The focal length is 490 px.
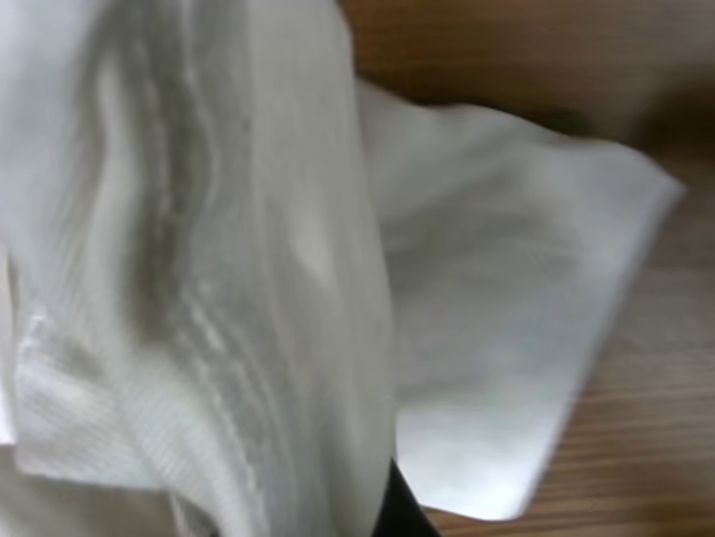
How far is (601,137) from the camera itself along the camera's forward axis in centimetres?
20.3

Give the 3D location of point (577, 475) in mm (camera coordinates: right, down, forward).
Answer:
(121, 114, 272)

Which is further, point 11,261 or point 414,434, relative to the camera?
point 414,434

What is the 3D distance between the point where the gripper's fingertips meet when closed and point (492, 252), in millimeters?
141

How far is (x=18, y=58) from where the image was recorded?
0.541 ft

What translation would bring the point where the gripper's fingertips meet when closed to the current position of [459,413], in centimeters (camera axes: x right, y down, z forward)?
(5.6, 3.7, 14.4)

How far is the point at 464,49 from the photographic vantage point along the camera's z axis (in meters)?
0.18

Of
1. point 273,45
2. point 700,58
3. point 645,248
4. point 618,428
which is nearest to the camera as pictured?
point 273,45

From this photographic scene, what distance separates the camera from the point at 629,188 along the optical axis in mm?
207

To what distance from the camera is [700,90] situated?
20.0 cm

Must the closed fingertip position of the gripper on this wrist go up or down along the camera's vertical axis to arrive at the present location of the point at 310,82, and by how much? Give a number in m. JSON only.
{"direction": "up", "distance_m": 0.102}

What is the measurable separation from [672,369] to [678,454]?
6.0 cm

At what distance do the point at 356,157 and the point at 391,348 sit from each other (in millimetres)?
87

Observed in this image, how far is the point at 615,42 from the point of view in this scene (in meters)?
0.19

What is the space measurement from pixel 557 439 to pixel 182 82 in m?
0.25

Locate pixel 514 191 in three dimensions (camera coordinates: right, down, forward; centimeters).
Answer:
(6.5, -3.2, 20.3)

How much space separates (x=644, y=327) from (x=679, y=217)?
0.06m

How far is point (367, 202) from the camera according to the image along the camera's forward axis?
0.641 feet

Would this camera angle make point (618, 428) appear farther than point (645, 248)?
Yes

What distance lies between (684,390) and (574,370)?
6.9cm

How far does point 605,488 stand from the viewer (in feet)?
0.92

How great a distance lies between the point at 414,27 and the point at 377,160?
1.95 inches

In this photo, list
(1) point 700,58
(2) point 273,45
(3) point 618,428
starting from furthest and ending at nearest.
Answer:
(3) point 618,428, (1) point 700,58, (2) point 273,45

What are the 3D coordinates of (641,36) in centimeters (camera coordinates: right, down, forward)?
(10.9, -8.9, 19.0)

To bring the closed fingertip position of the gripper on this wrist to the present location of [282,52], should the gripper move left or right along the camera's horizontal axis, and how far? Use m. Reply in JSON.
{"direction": "left", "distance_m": 0.021}

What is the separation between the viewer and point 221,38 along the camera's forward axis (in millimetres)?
169
